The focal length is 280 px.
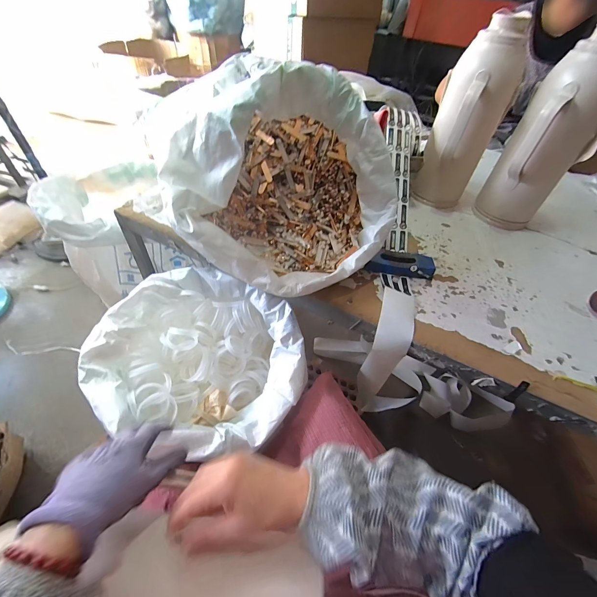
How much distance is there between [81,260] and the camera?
2.585 feet

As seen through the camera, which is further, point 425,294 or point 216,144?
point 425,294

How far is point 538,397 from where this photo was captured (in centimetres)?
41.8

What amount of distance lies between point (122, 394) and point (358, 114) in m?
0.587

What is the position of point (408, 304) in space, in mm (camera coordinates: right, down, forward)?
(191, 11, 492)

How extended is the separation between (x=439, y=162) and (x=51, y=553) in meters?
0.868

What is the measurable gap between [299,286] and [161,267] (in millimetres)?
534

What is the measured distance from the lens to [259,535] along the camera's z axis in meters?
0.271

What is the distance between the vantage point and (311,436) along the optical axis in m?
0.480

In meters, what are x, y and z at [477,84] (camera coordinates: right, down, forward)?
(0.347, -0.414, 0.547)

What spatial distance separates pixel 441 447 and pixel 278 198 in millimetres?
899

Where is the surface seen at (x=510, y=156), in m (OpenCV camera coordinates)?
(0.463, -0.309, 0.616)

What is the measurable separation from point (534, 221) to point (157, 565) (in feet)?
3.295

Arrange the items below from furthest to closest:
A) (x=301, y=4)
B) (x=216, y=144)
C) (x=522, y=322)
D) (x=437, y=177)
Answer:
(x=301, y=4) > (x=437, y=177) > (x=522, y=322) > (x=216, y=144)

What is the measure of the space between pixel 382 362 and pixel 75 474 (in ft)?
1.422

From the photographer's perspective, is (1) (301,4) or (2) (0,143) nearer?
(2) (0,143)

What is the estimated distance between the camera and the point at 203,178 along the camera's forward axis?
442mm

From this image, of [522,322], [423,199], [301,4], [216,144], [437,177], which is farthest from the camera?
[301,4]

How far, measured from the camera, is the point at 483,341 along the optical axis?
18.21 inches

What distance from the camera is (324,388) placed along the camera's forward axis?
53.7 centimetres

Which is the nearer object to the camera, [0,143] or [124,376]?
[124,376]

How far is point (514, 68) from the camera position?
558mm

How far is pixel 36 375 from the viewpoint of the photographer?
44.21 inches
